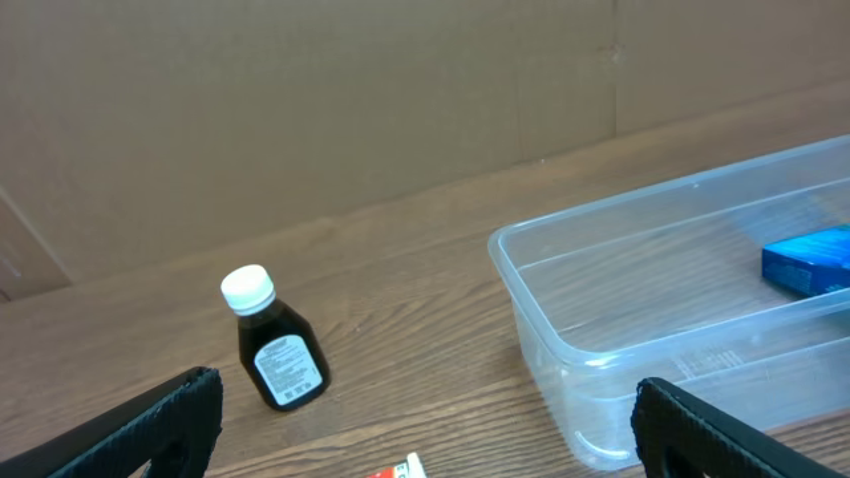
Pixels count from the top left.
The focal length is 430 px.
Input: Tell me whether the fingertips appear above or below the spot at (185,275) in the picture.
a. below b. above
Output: a.
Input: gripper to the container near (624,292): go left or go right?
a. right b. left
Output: a.
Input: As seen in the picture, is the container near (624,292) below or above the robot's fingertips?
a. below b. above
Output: b.
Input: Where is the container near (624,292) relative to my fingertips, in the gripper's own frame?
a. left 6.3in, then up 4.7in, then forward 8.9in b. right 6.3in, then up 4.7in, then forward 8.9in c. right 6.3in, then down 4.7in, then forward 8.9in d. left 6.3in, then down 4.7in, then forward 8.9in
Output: c.
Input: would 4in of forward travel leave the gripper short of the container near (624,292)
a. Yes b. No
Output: a.
